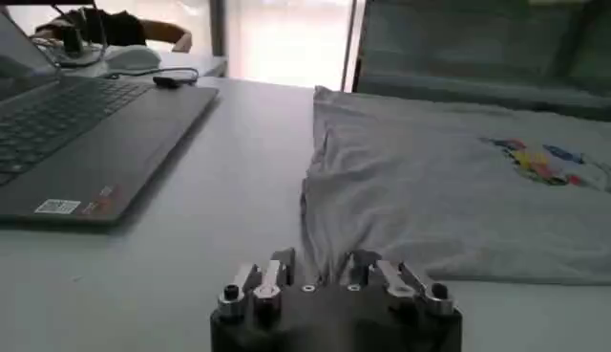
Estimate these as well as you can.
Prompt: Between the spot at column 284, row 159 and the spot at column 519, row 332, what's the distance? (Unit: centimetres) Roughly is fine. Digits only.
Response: 26

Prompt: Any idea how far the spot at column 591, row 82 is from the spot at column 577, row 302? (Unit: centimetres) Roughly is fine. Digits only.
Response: 147

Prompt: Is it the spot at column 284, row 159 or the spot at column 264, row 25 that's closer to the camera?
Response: spot at column 284, row 159

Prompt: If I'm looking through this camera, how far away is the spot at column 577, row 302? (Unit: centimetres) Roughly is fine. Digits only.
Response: 22

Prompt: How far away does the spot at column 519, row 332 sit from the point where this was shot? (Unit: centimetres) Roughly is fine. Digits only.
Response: 20

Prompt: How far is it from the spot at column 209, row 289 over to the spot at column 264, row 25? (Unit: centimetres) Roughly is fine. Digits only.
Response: 167

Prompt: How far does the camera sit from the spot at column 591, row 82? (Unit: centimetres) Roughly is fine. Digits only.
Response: 125

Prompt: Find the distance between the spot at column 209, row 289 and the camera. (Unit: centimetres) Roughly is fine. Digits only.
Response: 20

